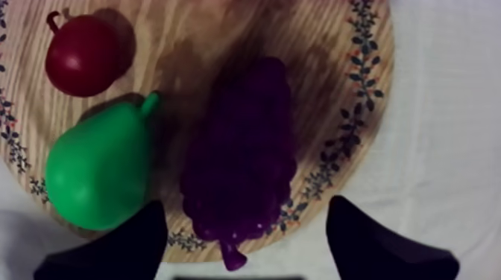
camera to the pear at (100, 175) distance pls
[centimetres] Its depth is about 13.2 cm.
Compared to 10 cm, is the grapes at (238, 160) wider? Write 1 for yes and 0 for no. 0
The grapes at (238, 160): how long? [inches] Approximately 4.0 in.
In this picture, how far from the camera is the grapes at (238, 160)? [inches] Around 5.8 in.
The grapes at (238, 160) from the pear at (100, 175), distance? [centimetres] They're about 7.3 cm apart.
